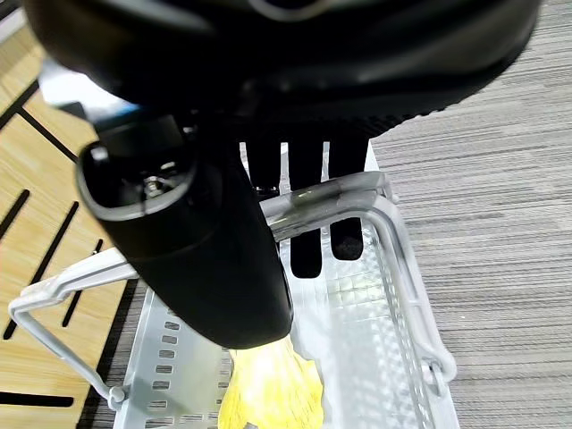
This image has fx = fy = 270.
Which is at a greater distance from the camera, the point at 368,388 or the point at 525,382? The point at 525,382 is farther.
Check which of the point at 510,127 and the point at 21,278 is farther from the camera. That's the point at 510,127.
Quick one: depth of the point at 296,69? [cm] Its depth is about 4.6 centimetres.
I need to know if the point at 491,401 is closer than 70 centimetres to the camera. yes
